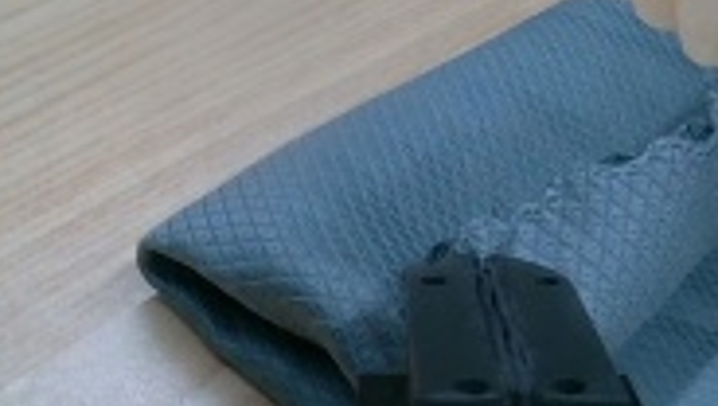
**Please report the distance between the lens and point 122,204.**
6.2 inches

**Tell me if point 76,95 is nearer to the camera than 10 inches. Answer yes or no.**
yes

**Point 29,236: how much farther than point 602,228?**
1.0 inches

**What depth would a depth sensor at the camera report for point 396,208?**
5.6 inches

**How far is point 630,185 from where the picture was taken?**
5.2 inches

